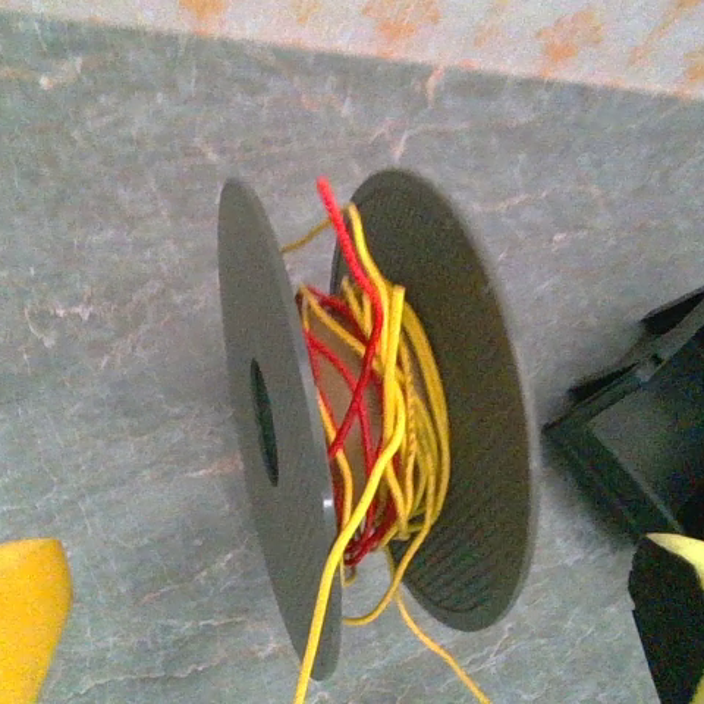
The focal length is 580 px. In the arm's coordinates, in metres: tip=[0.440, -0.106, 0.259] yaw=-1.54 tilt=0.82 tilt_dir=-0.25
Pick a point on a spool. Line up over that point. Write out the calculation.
Spool: at (465, 575)
Where the gripper would land: (225, 555)
Offset right in the picture: about 0.064 m
Offset up in the picture: about -0.006 m
Picture right, in the arm's axes = (cos(yaw), sin(yaw)) = (cos(-1.54), sin(-1.54)) = (0.031, -1.000)
Picture up, in the arm's axes = (-sin(yaw), cos(yaw)) = (1.000, 0.031)
Move = offset right * picture right + offset up * picture up = 0.064 * (0.031, -1.000) + (-0.006) * (1.000, 0.031) = (-0.004, -0.064) m
Target = tip + move = (0.440, -0.106) + (-0.004, -0.064) = (0.436, -0.170) m
Distance to move = sqrt((-0.004)^2 + (-0.064)^2) = 0.064 m
Lined up before moving (within 0.02 m)? 0.064 >= 0.02, so no
